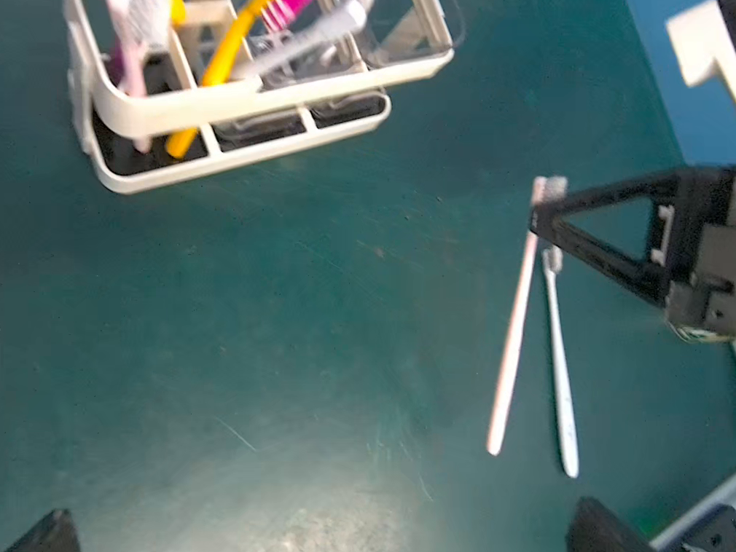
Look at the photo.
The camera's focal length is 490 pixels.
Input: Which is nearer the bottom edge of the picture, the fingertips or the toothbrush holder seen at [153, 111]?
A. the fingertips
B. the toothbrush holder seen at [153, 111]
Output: A.
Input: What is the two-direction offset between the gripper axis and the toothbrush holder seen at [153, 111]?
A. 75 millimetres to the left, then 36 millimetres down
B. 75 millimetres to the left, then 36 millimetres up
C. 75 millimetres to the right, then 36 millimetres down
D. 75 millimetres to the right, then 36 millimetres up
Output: B.
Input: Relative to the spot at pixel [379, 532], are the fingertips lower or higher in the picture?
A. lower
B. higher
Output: B.
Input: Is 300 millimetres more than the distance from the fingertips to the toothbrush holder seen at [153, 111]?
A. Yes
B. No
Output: A.
